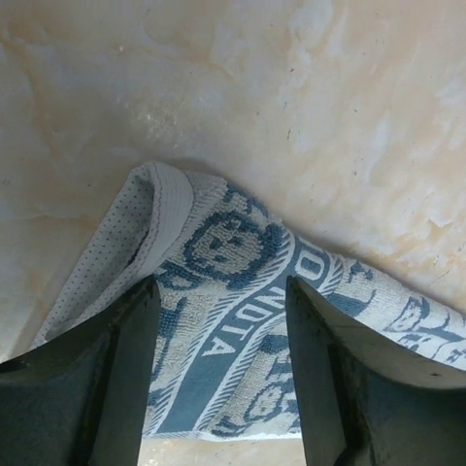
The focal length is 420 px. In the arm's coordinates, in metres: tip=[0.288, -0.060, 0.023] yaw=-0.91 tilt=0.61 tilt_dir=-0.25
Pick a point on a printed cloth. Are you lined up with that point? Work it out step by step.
Printed cloth: pixel (229, 252)
Going straight down, the gripper lands at: (216, 282)
Error right in the image ≈ 0.004 m
Error up in the image ≈ 0.012 m
Image right, in the arm's axes = (cos(yaw), sin(yaw)) = (cos(-0.91), sin(-0.91)) = (0.614, -0.790)
Image up, in the arm's axes = (-sin(yaw), cos(yaw)) = (0.790, 0.614)
Move = error right × image right + error up × image up = 0.004 × (0.614, -0.790) + 0.012 × (0.790, 0.614) = (0.012, 0.004) m
Target = tip + move = (0.288, -0.060) + (0.012, 0.004) = (0.300, -0.056) m
Distance to move = √(0.012² + 0.004²) = 0.013 m
Lined up (within 0.02 m)? 0.013 < 0.02, so yes
